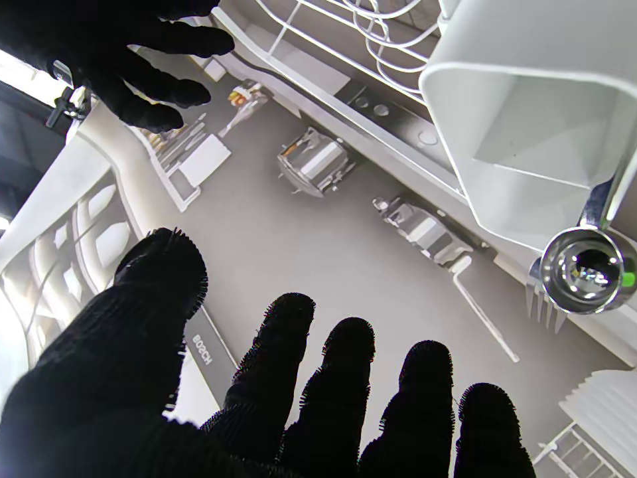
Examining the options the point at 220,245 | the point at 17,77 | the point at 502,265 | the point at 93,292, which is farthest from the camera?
the point at 17,77

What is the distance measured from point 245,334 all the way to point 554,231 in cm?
41.4

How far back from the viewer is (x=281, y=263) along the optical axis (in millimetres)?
537

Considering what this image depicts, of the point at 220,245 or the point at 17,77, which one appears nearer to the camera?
the point at 220,245

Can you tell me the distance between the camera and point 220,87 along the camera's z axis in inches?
31.96

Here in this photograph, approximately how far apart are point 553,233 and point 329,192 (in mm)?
380

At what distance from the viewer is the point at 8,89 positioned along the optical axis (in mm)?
3316

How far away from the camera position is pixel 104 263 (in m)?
0.699

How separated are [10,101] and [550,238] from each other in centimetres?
464.5

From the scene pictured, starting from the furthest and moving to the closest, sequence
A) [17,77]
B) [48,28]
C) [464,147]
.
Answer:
[17,77] > [48,28] > [464,147]

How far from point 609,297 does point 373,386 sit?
289 mm

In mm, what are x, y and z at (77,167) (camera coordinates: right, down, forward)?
(-626, -185, 916)

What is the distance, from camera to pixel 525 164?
6.03 inches

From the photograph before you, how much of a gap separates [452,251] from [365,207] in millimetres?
135

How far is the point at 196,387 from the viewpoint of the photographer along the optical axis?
50.6cm

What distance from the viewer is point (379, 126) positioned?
1.918 ft

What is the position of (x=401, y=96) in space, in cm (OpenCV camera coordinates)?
(12.4, -21.2, 55.8)

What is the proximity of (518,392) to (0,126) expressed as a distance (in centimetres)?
466.5

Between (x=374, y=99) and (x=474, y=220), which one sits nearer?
(x=474, y=220)

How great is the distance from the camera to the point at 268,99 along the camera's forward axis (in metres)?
0.718

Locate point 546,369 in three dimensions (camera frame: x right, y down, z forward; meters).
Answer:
(0.225, 0.129, 0.364)

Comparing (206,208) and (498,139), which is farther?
(206,208)

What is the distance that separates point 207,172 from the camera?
691mm
